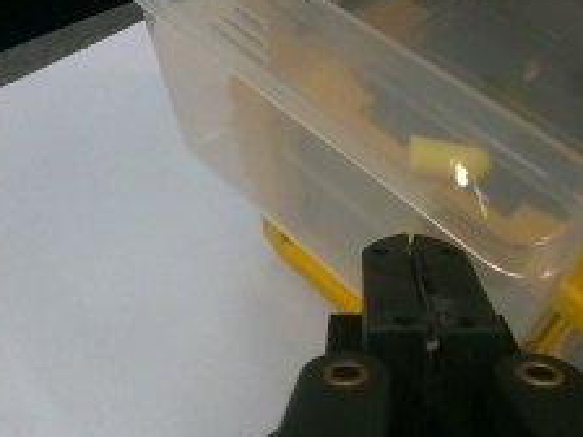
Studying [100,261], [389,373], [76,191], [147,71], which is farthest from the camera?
[147,71]

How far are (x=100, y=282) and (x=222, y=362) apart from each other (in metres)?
0.08

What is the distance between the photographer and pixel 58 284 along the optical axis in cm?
29.6

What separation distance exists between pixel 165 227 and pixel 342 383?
25.5 centimetres

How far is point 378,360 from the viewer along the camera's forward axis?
7.4 centimetres

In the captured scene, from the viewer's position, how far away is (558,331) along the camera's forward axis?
15.6 cm

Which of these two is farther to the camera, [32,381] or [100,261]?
[100,261]

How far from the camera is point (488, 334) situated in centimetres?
7.6

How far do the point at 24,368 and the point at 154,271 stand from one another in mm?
73

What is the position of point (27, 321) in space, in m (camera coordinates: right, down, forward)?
(-0.126, 0.050, 0.284)

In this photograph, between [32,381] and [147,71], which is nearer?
[32,381]

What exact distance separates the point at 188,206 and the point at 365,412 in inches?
10.48

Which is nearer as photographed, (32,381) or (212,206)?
(32,381)

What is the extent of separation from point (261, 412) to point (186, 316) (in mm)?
62

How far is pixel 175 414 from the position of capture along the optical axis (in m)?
0.25

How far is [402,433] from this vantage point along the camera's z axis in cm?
7.5

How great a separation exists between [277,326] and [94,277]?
0.320ft

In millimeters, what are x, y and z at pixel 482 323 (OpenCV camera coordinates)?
(27, 15, 77)

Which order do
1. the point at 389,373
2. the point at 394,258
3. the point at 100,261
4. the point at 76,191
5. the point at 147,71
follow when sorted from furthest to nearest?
the point at 147,71, the point at 76,191, the point at 100,261, the point at 394,258, the point at 389,373

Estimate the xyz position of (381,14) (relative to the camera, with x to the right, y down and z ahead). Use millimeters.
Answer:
(35, -79, 221)

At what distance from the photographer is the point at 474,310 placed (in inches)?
3.18

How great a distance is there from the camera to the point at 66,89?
1.254 feet

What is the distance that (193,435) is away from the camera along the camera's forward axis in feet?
0.81
